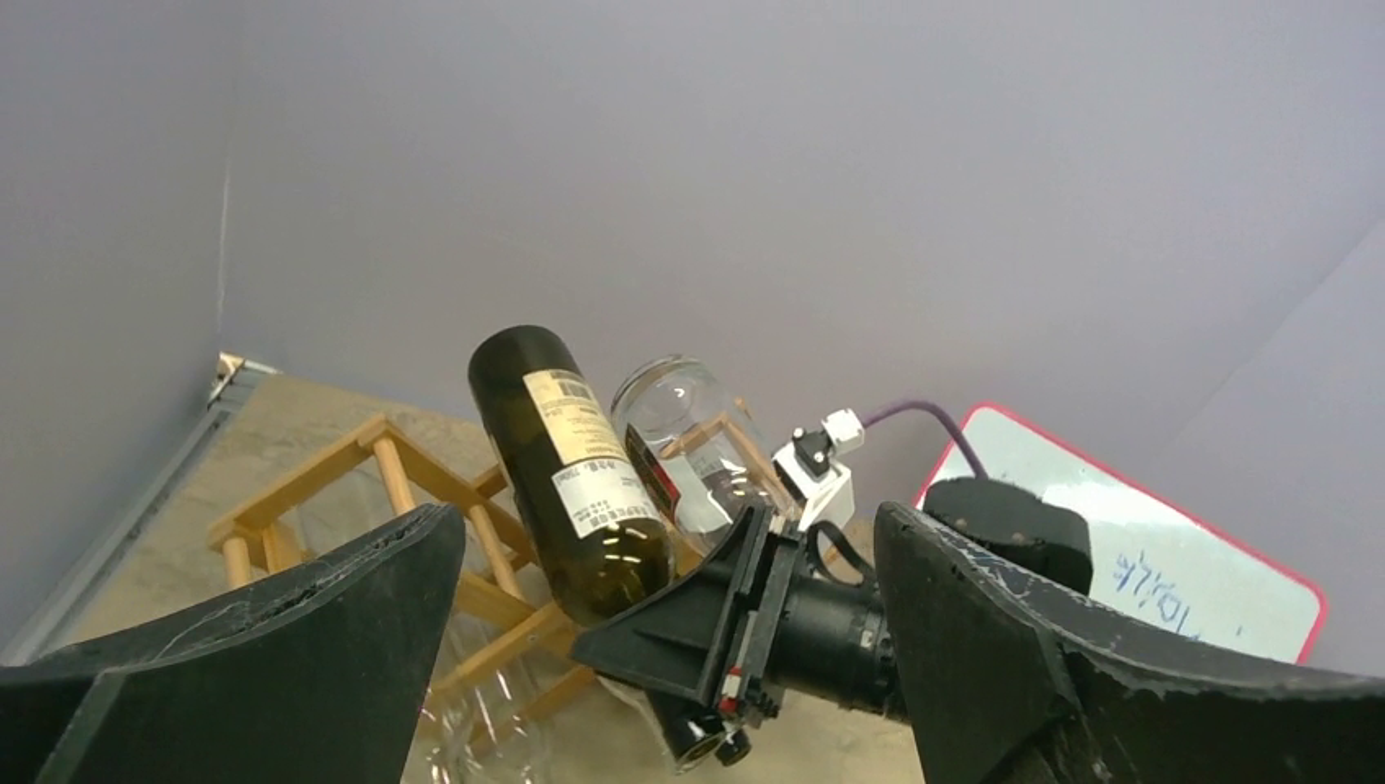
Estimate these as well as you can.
Input: camera to the labelled wine bottle distance pls
Output: The depth is 15.1 inches.
Input: Let's figure out how wide the labelled wine bottle is.
Output: Around 2.7 inches across.
